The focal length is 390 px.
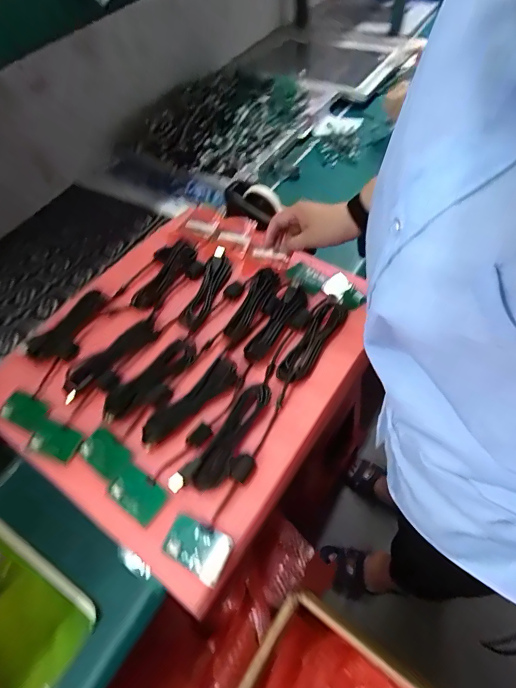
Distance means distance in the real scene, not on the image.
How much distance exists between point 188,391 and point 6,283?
21.21 inches

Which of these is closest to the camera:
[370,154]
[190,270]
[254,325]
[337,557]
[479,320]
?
[479,320]

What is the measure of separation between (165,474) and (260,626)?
46.7 cm

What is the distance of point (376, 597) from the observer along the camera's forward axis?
1055mm

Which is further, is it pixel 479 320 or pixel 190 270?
pixel 190 270

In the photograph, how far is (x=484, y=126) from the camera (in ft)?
0.616

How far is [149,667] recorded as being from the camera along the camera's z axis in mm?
638

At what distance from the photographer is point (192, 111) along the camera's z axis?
1.001m

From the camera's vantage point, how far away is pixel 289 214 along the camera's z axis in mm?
544

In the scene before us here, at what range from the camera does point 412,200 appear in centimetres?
22.8

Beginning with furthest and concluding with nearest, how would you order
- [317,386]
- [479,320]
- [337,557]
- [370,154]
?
[337,557]
[370,154]
[317,386]
[479,320]

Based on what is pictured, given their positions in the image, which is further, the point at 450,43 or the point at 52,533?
the point at 52,533

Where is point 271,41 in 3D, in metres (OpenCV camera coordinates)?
(0.049, -1.108, 1.434)

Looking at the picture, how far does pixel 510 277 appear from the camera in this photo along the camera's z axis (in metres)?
0.162

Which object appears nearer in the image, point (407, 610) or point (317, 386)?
point (317, 386)

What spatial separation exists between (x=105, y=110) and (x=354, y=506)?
52.43 inches

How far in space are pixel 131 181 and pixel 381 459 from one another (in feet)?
3.532

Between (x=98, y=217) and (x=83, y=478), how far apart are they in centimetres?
66.0

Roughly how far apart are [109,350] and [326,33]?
70.12 inches

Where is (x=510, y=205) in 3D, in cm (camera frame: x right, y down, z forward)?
(10.8, -5.9, 16.8)

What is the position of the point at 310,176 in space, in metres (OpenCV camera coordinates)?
(0.130, -0.416, 0.972)

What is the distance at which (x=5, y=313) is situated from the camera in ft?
2.495

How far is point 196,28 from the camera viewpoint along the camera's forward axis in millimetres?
1287
